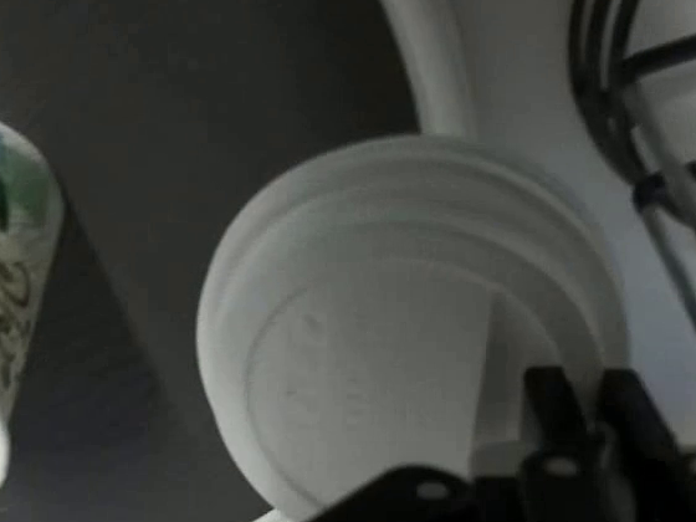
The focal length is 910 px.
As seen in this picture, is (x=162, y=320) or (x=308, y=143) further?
(x=162, y=320)

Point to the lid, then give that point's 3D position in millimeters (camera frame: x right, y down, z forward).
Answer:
(388, 338), at (7, 14, 164)

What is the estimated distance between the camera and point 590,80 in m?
0.312

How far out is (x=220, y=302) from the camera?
0.563ft

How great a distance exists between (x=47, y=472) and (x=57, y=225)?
15.0 centimetres

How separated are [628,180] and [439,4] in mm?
105

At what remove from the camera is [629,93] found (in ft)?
0.977

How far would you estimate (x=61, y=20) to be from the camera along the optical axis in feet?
0.988

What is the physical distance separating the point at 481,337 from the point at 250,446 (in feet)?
0.170

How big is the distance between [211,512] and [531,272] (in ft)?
1.059

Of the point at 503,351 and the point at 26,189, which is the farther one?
the point at 26,189

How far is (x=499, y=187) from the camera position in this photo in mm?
157

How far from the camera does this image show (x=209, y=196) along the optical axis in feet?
1.106

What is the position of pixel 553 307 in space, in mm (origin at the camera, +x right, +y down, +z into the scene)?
(36, 8, 158)

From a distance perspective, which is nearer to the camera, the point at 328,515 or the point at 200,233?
the point at 328,515

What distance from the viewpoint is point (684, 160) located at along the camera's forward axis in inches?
13.23

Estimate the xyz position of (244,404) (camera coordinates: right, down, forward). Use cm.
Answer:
(-2.0, 2.8, 17.4)

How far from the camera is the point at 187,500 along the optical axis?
17.06 inches
